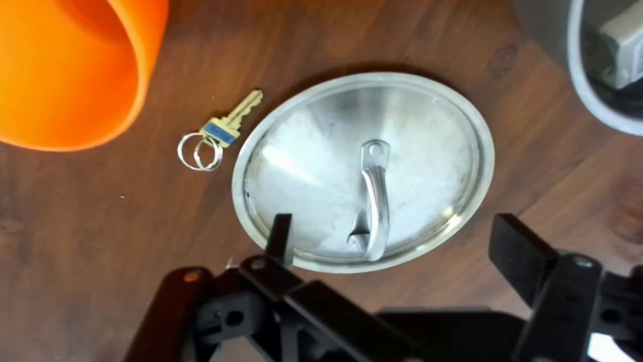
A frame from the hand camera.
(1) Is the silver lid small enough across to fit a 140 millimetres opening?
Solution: no
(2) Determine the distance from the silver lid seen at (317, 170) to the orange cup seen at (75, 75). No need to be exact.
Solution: ~148 millimetres
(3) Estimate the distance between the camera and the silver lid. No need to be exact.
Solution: ~261 millimetres
